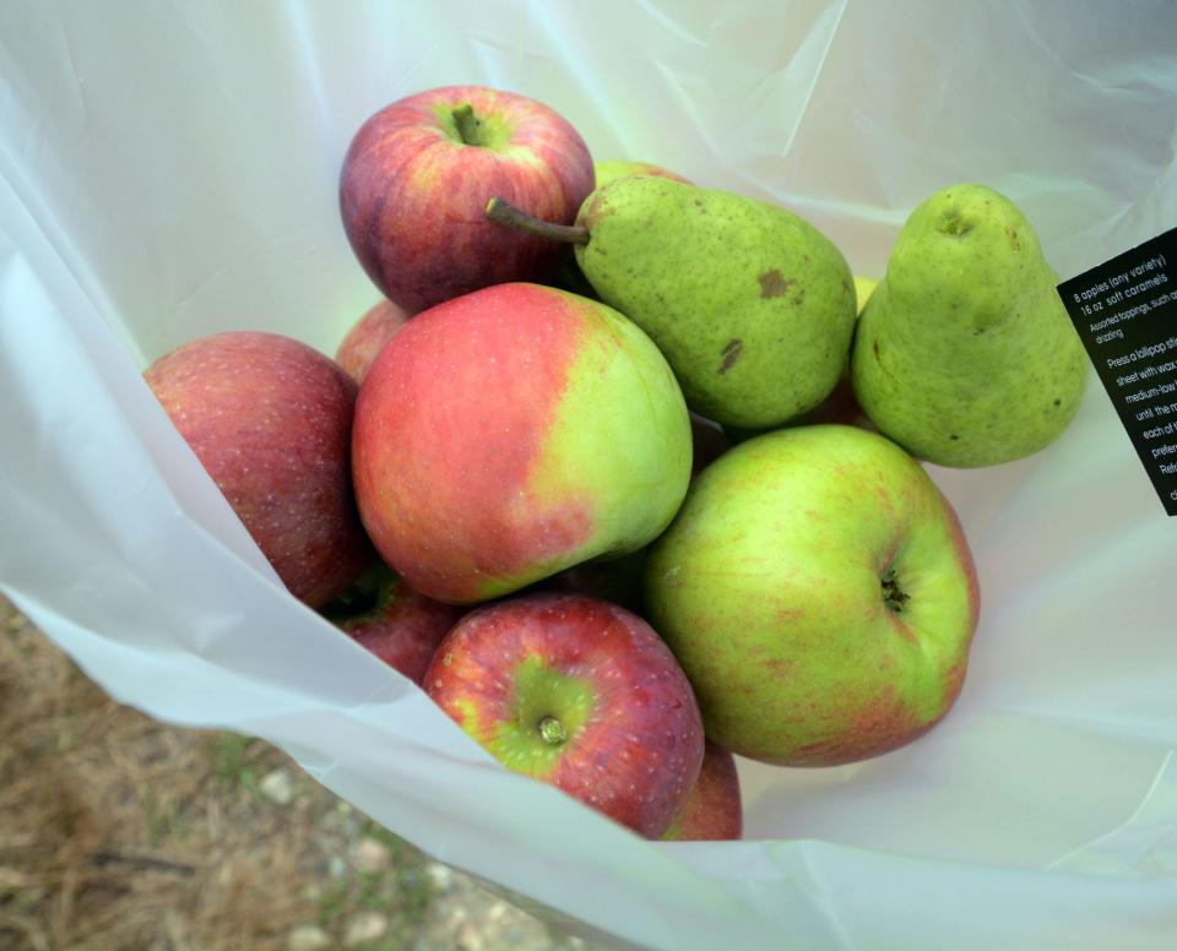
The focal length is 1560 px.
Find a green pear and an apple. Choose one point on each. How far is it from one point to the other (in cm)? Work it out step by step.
Green pear: pixel (719, 293), depth ≈ 38.0 cm
Apple: pixel (516, 443), depth ≈ 34.8 cm
Difference across the image ≈ 6.0 cm
Depth difference = 38.0 − 34.8 = 3.2 cm
Straight-line distance = √(difference across the image² + depth difference²) = √(6.0² + 3.2²) = 6.8 cm
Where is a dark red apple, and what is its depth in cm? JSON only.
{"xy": [576, 702], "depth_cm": 35.2}
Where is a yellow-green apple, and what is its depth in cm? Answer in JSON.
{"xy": [815, 597], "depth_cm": 36.4}
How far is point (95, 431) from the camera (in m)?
0.321
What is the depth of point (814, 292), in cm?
39.0
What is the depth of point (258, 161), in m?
0.449
